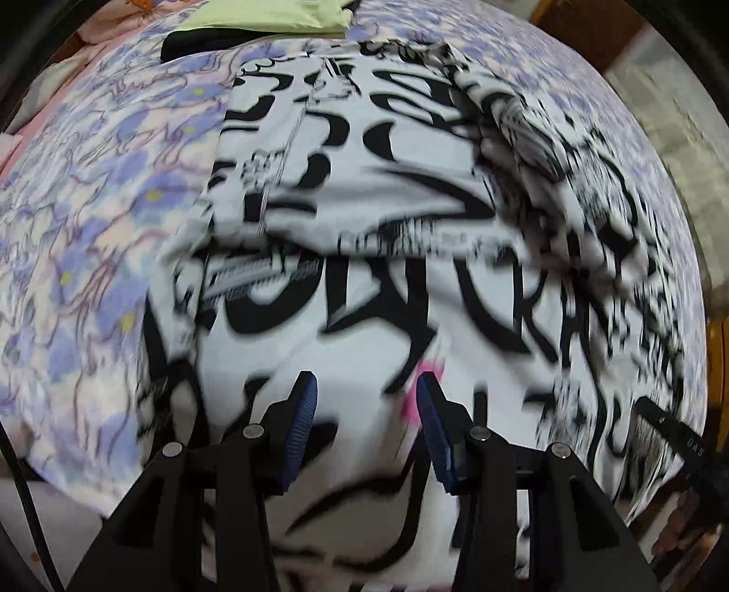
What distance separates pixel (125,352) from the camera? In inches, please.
Looks like 4.4 in.

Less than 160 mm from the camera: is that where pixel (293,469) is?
Yep.

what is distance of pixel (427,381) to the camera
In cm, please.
10.7 cm, roughly.

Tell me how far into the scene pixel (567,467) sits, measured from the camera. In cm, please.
It's about 5.0 cm away.

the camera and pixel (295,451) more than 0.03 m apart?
Yep.

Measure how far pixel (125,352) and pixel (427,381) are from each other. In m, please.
Best guess: 0.156 m.

